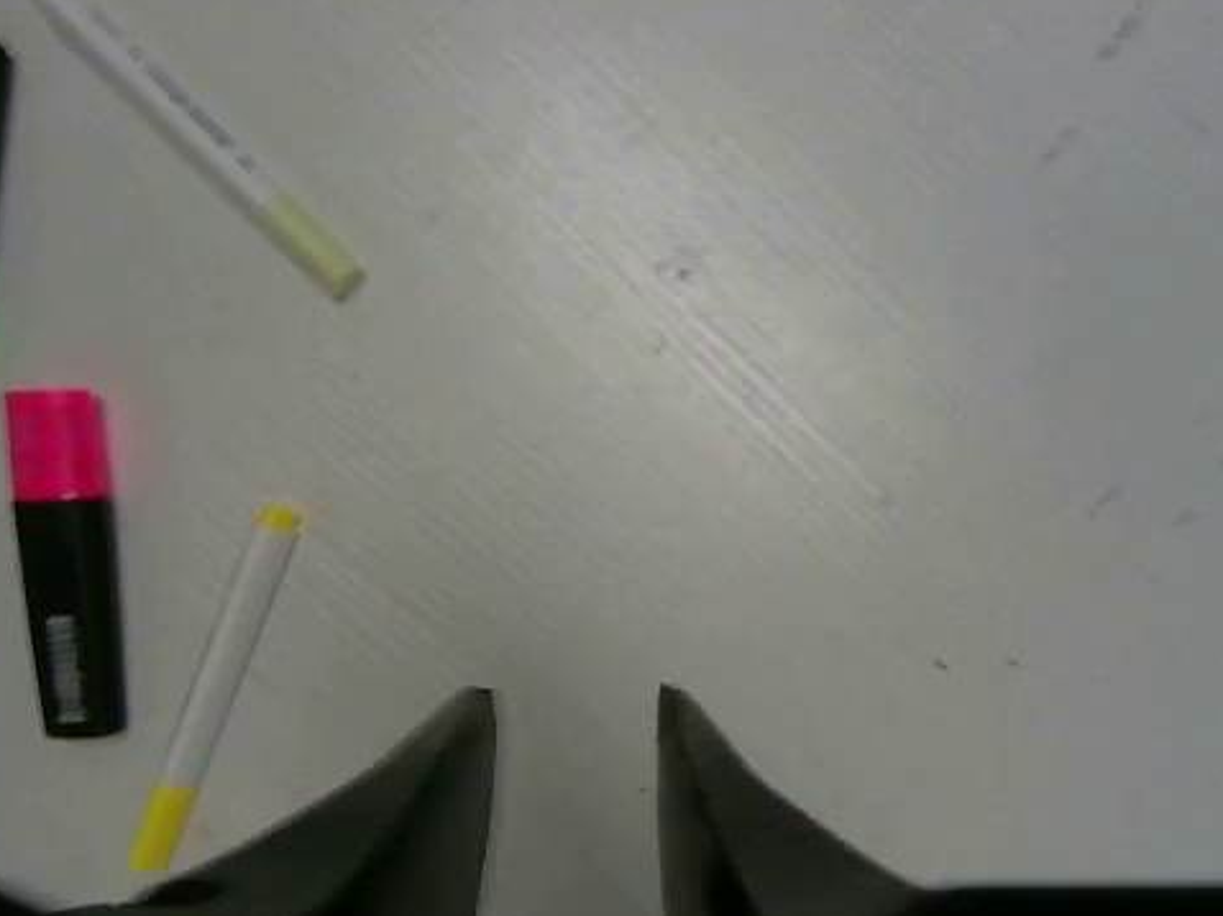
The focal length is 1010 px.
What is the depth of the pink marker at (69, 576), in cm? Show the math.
Real size ≈ 10.4 cm
Edge pixels: (52, 390), (85, 736)
Size in the image = √((85 − 52)² + (736 − 390)²) = 348 px
Distance = focal length × real size ÷ size in the image = 1010 × 10.4 ÷ 348 = 30.2 cm
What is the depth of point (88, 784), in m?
0.315
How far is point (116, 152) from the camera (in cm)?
29.7
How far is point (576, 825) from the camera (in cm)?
31.4
